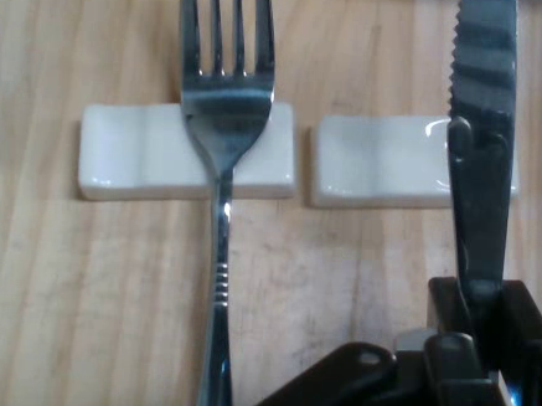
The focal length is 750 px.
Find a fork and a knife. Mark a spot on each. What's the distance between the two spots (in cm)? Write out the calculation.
Fork: at (225, 106), depth ≈ 26.5 cm
Knife: at (484, 56), depth ≈ 16.8 cm
Difference across the image ≈ 7.3 cm
Depth difference = 26.5 - 16.8 = 9.7 cm
Distance = sqrt(difference across the image^2 + depth difference^2) = sqrt(7.3^2 + 9.7^2) = 12.1 cm
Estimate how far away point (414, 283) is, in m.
0.278
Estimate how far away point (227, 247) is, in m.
0.256
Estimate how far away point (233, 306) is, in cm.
27.0
